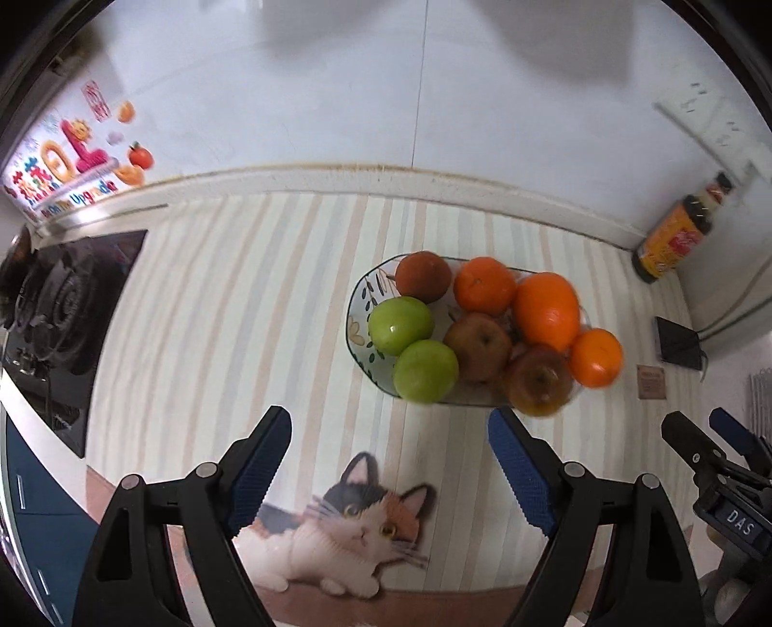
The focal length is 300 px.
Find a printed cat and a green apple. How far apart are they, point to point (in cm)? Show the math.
Printed cat: pixel (360, 527), depth ~ 23.7 cm
Green apple: pixel (427, 366), depth ~ 22.4 cm
Offset in the image plane ~ 17.2 cm
Depth offset = 23.7 - 22.4 = 1.3 cm
Distance = sqrt(offset in the image plane**2 + depth offset**2) = sqrt(17.2**2 + 1.3**2) = 17.2 cm
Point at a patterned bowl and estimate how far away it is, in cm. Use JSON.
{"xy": [376, 286], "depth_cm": 30.8}
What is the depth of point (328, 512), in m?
0.24
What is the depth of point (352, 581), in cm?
21.3
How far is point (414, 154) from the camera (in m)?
0.32
